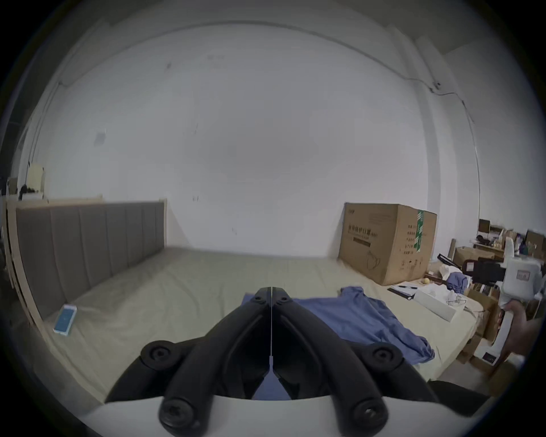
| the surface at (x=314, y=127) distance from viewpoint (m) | 1.2 |
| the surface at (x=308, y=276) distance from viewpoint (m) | 0.9 |
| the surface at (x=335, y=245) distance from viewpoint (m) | 1.4 |
